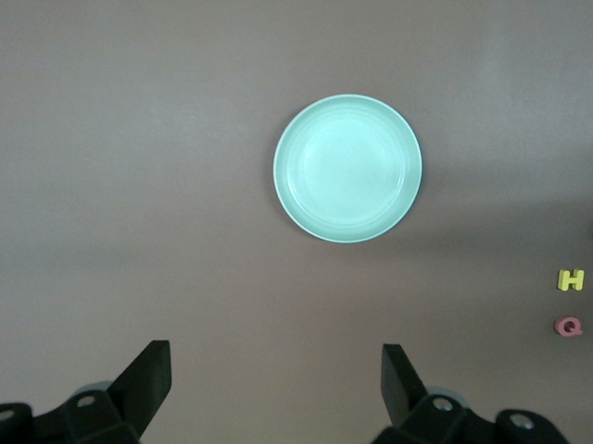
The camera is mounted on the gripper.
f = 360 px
Query: How far must the fingertips go to be at the mint green plate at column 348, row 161? Tell me briefly.
Result: Around 38.1cm to the mint green plate.
